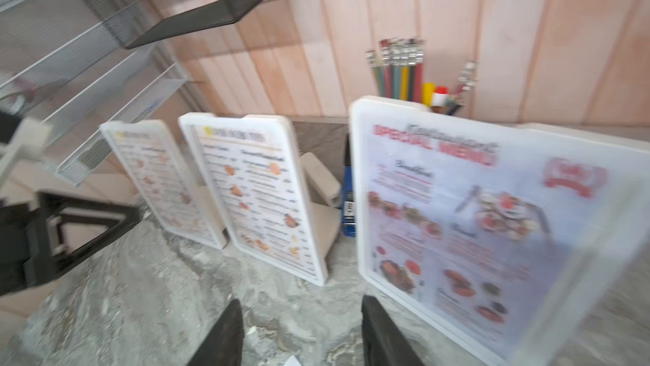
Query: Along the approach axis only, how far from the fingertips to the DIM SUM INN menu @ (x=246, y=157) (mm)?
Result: 192 mm
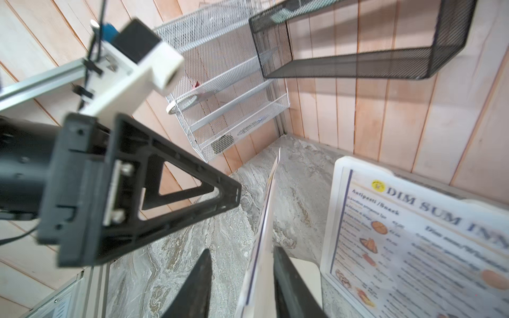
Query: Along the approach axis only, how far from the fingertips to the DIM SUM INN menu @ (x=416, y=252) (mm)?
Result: 61 mm
